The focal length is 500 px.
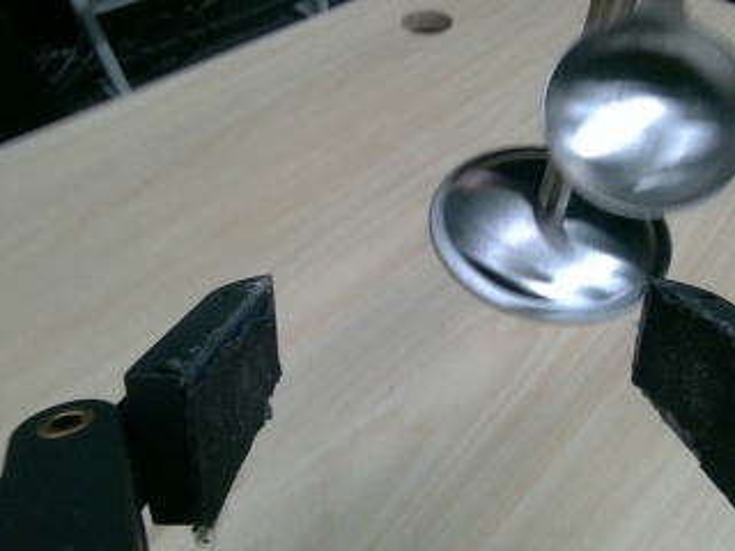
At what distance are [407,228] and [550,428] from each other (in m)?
0.14

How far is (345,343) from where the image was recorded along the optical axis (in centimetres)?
26.3

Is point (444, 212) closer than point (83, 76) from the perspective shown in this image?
Yes

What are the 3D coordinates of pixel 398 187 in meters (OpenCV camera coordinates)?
(0.021, -0.059, 0.333)

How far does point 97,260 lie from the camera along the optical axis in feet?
1.01

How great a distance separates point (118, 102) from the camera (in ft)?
1.35

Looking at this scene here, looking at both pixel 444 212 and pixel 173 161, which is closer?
pixel 444 212

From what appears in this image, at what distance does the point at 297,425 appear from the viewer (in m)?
0.24

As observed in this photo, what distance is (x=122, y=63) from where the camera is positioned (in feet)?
5.60

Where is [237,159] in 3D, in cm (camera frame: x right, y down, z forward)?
(-9.0, -8.1, 35.8)

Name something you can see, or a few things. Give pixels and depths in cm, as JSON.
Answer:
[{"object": "shiny bowl", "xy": [651, 113], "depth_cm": 21.2}]

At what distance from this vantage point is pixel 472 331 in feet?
0.86

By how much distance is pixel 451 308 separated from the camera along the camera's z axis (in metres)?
0.27

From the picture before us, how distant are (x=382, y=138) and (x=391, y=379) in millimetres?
192

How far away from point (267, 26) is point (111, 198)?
1.71 m

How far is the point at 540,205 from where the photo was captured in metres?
0.31

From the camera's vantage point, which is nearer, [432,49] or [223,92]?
[223,92]

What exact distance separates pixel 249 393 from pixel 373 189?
0.858 ft
